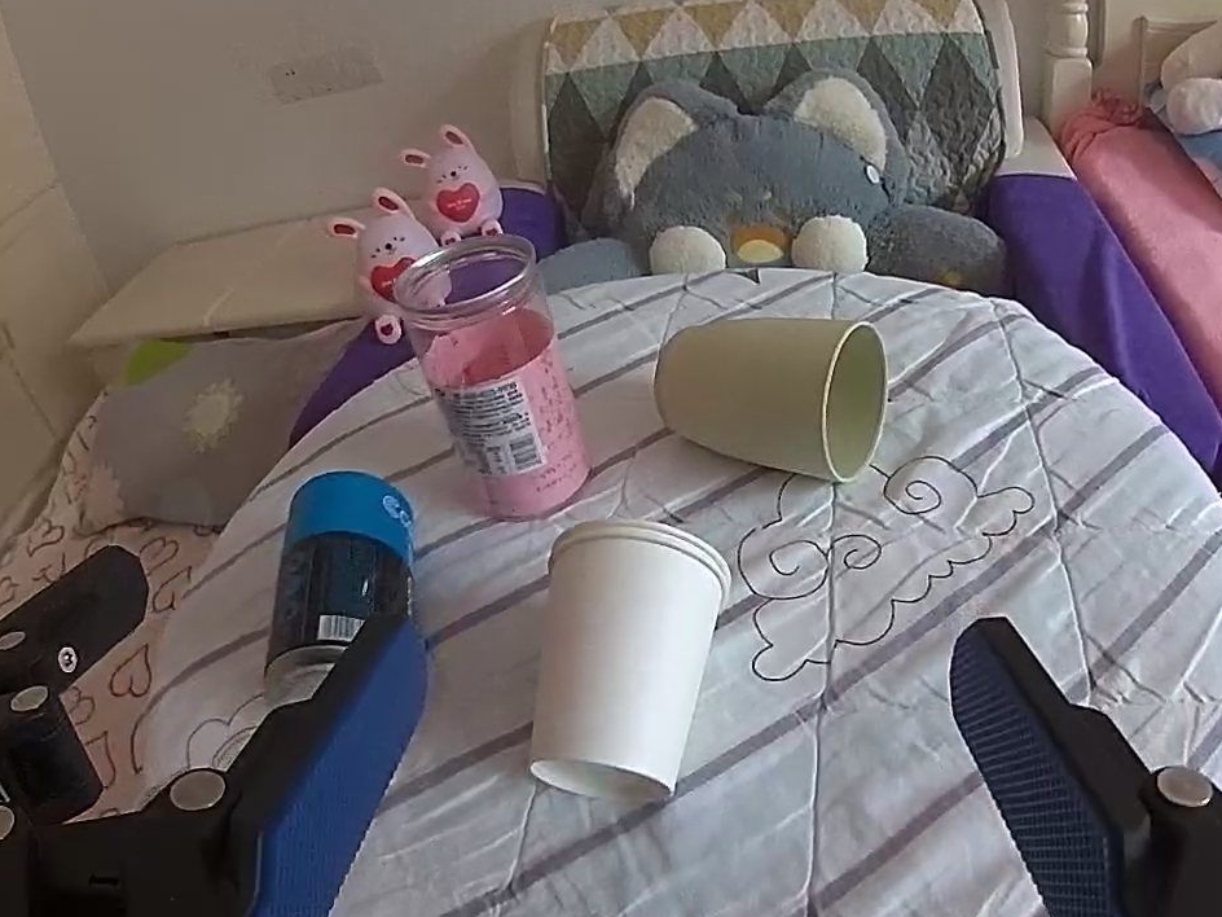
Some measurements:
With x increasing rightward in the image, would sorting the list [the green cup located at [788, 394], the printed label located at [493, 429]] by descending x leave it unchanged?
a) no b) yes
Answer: b
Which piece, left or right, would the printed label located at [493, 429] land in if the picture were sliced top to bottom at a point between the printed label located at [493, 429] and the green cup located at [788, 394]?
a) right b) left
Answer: b
